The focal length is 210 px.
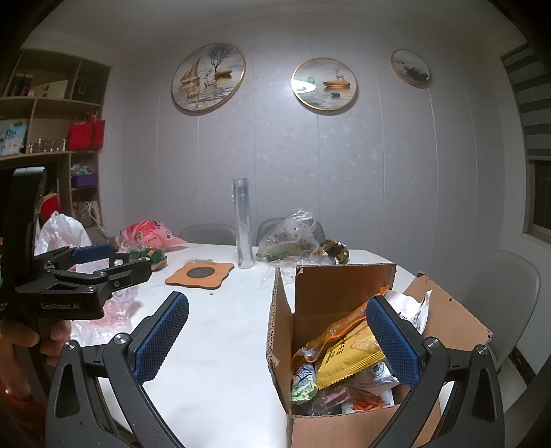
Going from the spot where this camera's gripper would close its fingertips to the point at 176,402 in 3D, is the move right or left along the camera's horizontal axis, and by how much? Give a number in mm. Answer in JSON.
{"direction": "left", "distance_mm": 143}

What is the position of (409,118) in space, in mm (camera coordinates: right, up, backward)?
(849, 734, -989)

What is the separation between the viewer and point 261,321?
42.4 centimetres

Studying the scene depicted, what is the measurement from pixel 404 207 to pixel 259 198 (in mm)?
921

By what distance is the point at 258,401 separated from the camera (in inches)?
9.02

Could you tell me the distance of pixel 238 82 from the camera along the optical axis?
111.5 cm

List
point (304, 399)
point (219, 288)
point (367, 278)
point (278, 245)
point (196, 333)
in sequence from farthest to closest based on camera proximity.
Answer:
point (278, 245), point (219, 288), point (196, 333), point (367, 278), point (304, 399)

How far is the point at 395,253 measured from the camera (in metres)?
1.23

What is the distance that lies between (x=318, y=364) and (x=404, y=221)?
1.25 m

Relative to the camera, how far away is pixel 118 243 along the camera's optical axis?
1.22 m

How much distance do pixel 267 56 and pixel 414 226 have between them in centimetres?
148.2

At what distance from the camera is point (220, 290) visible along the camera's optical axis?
1.837ft

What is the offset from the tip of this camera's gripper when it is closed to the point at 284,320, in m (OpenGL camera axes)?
(0.009, -0.051, -0.073)

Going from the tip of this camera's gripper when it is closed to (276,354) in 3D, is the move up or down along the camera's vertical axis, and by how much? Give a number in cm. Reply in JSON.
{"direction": "down", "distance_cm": 4.4}

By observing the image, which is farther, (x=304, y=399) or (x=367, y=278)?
(x=367, y=278)

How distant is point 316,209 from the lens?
1264mm

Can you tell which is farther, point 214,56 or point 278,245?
point 214,56

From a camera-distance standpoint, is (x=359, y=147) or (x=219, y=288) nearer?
(x=219, y=288)

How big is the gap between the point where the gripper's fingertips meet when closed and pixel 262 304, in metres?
0.39

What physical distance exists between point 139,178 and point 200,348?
1623mm

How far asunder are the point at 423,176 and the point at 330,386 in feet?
4.48

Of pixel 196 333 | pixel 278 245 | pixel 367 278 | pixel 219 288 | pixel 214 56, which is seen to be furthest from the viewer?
pixel 214 56

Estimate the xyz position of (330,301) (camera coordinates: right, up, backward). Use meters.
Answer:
(0.070, -0.084, -0.253)

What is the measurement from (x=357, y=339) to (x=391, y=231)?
1219 millimetres

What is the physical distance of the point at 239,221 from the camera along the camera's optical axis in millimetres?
677

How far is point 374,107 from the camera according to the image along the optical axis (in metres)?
1.02

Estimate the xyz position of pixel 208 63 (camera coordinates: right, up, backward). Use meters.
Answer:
(-0.472, 1.213, -1.088)
